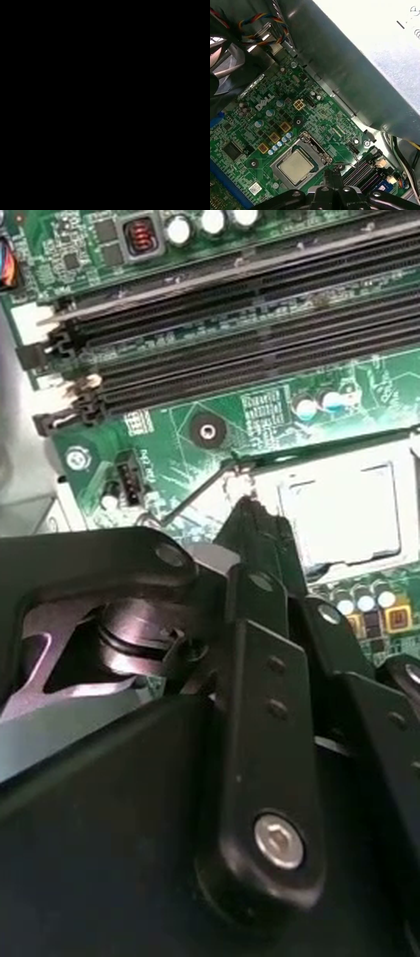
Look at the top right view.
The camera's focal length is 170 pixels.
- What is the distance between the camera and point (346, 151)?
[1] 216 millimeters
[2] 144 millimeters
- 1
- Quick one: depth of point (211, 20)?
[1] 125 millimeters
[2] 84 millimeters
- 2
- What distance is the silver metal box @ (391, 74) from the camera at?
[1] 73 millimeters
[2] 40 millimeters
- 1
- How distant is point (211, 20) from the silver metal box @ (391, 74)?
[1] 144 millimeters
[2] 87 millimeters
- 2
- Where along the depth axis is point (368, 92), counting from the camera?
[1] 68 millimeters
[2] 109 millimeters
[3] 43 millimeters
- 2
